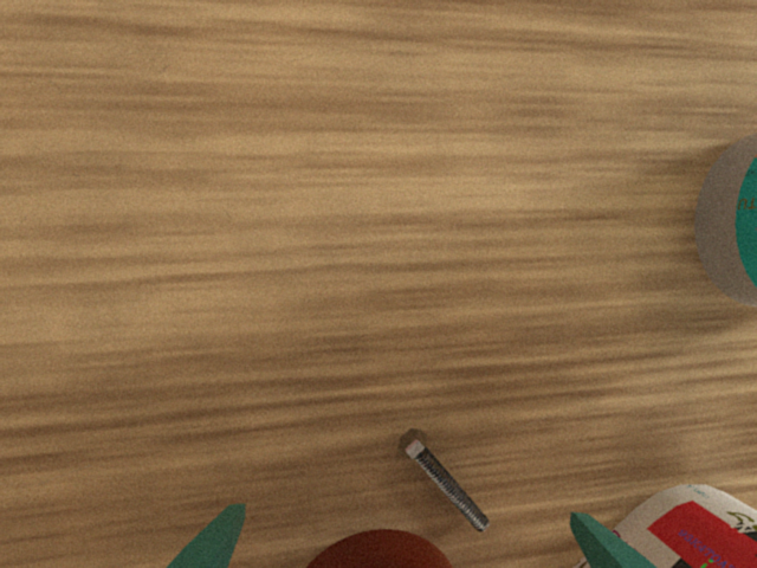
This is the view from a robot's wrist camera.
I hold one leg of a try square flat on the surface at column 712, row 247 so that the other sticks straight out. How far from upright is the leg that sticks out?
90°

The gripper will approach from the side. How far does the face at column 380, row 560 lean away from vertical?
5°

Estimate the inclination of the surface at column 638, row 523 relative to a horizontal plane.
90°

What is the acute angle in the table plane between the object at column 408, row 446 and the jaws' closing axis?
49°

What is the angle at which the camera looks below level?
80°

